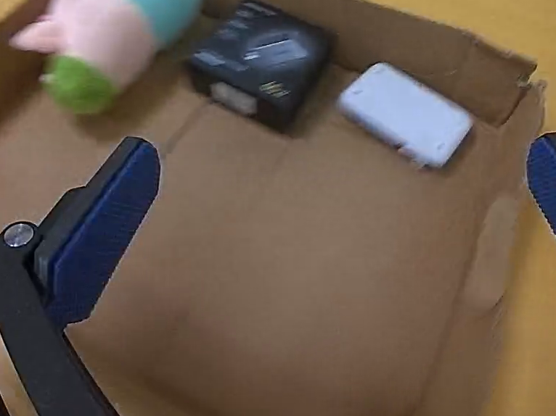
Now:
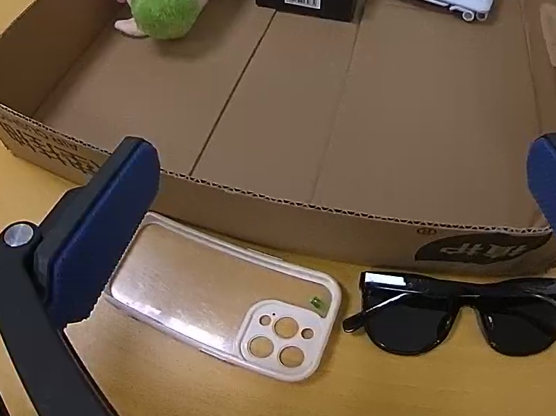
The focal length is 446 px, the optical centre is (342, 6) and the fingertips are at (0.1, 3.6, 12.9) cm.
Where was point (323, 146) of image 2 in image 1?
[196, 293]
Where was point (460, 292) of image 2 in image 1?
out of view
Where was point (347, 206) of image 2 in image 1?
[184, 389]
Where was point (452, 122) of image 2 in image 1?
[345, 304]
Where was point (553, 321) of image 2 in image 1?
out of view
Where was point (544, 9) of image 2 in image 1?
[497, 204]
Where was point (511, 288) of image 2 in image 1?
out of view
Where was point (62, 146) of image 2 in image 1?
out of view
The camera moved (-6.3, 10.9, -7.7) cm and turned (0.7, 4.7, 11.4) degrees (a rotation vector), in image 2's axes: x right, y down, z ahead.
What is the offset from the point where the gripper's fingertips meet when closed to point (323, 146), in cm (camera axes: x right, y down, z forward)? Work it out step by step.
In image 1: (196, 293)
Lens distortion: too large to triangulate
Depth ≈ 31.5 cm
Right of the camera ≈ -1.4 cm
Down from the camera ≈ 10.3 cm
From the fingertips = (right, down, depth) − fingertips = (-1.4, 10.3, 31.5) − (0.1, 3.6, 12.9) = (-1.5, 6.7, 18.6) cm
If I closed now, would that point be between the fingertips? no
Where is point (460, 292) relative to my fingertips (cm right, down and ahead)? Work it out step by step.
In image 1: out of view, so can't triangulate
Depth ≈ 21.5 cm
Right of the camera ≈ 6.9 cm
Down from the camera ≈ 16.8 cm
From the fingertips = (right, down, depth) − fingertips = (6.9, 16.8, 21.5) − (0.1, 3.6, 12.9) = (6.8, 13.2, 8.6) cm
If I closed now, would that point be between the fingertips? no
